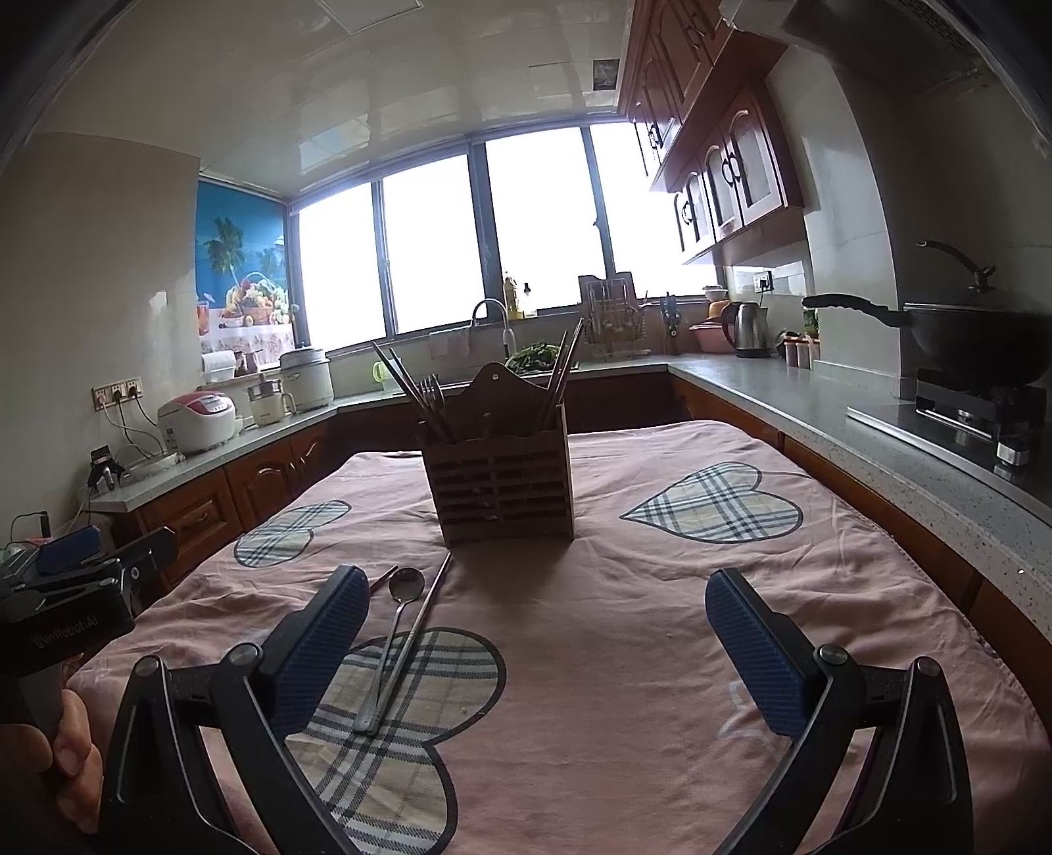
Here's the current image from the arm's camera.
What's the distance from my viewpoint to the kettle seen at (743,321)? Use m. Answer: ~1.389 m
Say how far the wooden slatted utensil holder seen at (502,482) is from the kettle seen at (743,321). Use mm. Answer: ~1414 mm
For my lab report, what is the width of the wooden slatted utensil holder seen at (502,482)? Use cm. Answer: ~14.6 cm
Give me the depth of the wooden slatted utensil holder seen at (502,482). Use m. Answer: ~0.401 m
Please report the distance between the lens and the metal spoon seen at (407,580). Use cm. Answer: ~35.2 cm
